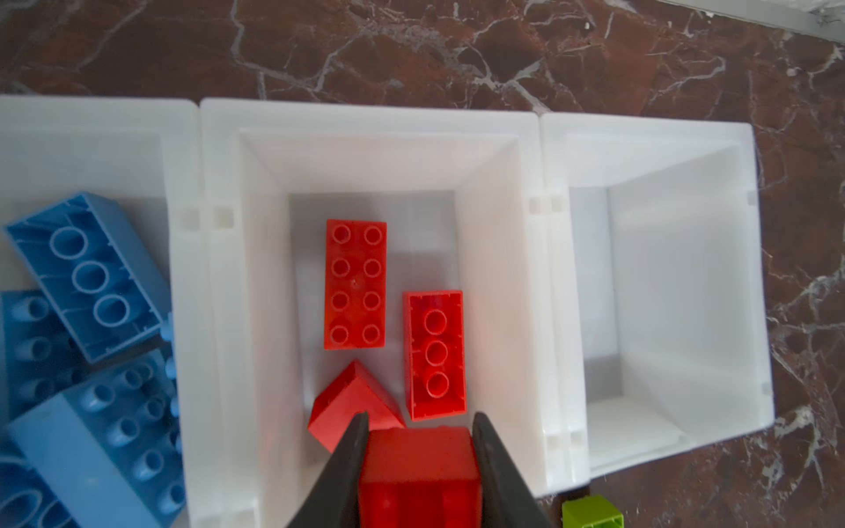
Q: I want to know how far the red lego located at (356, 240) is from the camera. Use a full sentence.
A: The camera sees the red lego located at (356, 240) at a depth of 6.2 inches.
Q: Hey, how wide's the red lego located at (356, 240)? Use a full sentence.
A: Width-wise, the red lego located at (356, 240) comes in at 1.2 inches.
